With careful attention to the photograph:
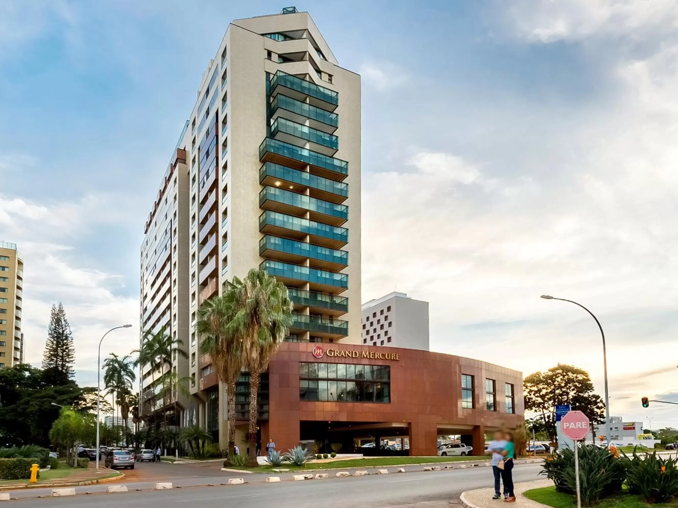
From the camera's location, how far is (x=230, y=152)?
2632 inches

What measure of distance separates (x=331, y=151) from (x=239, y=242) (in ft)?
52.5

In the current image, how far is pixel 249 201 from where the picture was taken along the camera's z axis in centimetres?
6639

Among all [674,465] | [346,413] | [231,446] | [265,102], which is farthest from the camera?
[265,102]

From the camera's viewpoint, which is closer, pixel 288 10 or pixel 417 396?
pixel 417 396

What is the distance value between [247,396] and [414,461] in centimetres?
1647

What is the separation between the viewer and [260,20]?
2850 inches

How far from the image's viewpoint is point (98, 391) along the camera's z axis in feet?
168

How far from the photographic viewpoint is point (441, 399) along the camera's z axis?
62304 mm

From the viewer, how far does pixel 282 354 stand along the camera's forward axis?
182 ft

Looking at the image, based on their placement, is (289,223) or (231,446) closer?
(231,446)

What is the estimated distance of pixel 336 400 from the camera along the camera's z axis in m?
56.9

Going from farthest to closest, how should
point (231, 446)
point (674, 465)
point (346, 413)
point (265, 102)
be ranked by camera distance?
1. point (265, 102)
2. point (346, 413)
3. point (231, 446)
4. point (674, 465)

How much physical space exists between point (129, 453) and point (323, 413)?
16.0 meters

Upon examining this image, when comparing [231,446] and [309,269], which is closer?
[231,446]

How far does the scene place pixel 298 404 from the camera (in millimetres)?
55162

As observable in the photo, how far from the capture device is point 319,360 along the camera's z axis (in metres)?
56.9

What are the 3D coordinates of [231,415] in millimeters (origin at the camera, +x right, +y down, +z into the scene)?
(-7886, 11828, 48131)

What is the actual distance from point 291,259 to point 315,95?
18441 mm

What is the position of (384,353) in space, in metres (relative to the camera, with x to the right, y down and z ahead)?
(4.11, 9.02, 59.53)

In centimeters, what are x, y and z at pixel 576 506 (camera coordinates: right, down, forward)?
(592, 630, 1653)

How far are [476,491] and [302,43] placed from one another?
201 ft

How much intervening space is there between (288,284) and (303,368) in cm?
1273
